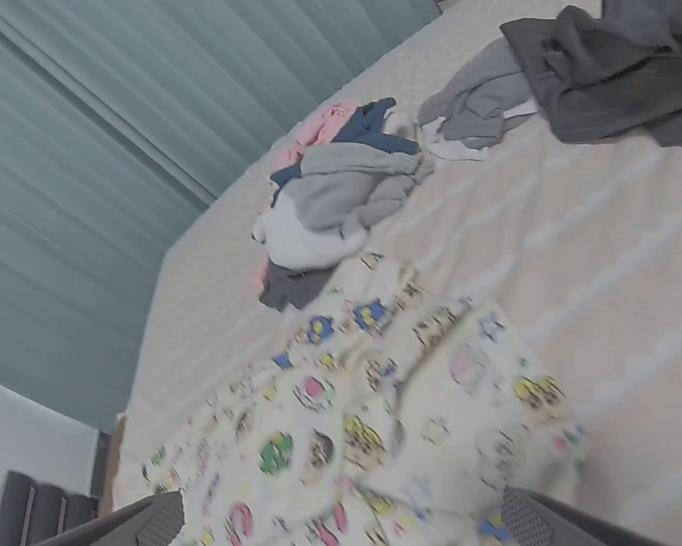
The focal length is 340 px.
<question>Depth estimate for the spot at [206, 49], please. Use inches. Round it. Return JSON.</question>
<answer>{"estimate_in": 45}</answer>
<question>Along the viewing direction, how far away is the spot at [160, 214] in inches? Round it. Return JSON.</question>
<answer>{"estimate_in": 55}</answer>
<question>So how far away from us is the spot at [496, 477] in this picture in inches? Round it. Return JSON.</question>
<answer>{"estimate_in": 8}</answer>
